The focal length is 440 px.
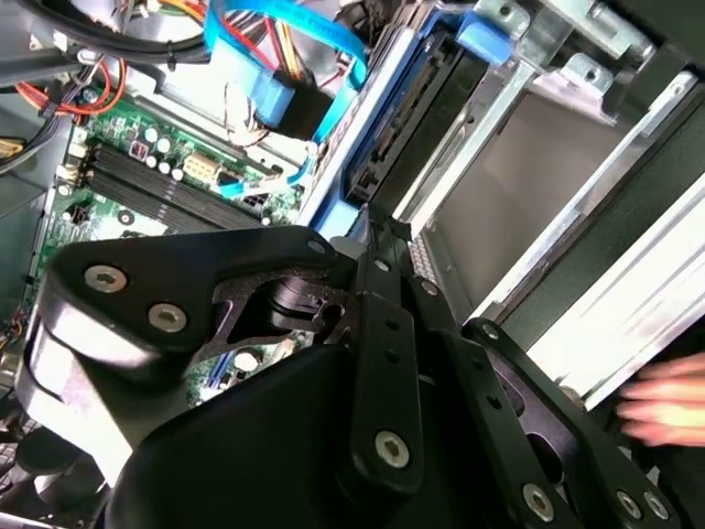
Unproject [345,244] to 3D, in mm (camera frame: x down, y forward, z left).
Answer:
(-5, 131, 2)

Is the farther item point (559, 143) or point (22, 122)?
point (22, 122)

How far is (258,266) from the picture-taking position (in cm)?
9.5

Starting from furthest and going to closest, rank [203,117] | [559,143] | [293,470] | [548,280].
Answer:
[203,117] > [559,143] > [548,280] > [293,470]

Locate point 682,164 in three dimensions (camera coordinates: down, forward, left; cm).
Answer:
(-3.1, 13.8, -10.6)

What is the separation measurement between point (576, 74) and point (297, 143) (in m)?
0.196

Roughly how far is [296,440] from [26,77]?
0.238 meters

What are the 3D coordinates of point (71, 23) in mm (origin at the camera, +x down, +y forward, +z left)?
(-103, 187, 121)

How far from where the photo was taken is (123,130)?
0.286m

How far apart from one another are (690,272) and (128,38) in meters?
0.436

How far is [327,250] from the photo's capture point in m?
0.114

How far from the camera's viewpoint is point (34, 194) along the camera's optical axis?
0.308m

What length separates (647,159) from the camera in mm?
139

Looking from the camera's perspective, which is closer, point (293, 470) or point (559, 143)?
point (293, 470)

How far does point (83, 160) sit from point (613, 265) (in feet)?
0.991

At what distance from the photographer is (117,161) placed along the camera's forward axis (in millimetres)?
290

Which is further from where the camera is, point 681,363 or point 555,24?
point 681,363

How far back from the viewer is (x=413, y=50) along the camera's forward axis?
0.485ft

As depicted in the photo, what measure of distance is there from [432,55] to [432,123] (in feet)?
0.072

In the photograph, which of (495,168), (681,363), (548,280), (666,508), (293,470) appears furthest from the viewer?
(681,363)

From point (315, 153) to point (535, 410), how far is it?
172 mm

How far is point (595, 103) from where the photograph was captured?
0.481ft

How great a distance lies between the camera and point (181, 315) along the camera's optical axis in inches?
2.81
